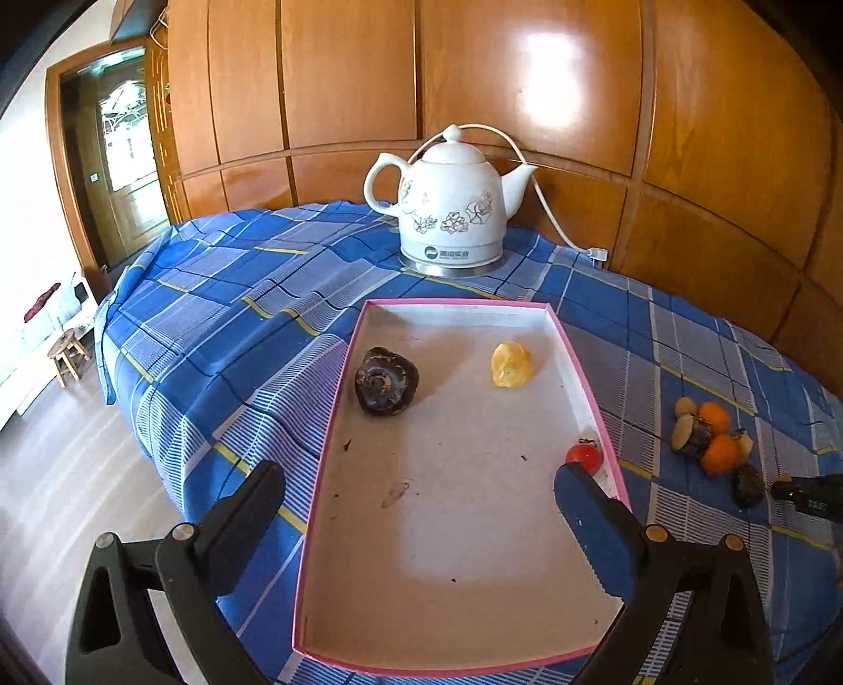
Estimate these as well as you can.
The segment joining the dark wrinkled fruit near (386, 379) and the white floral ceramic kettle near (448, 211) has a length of 23.8 centimetres.
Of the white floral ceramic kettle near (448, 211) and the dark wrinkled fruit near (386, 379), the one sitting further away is the white floral ceramic kettle.
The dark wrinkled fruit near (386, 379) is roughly 4.8 centimetres across.
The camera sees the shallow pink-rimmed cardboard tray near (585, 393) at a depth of 22.7 centimetres.
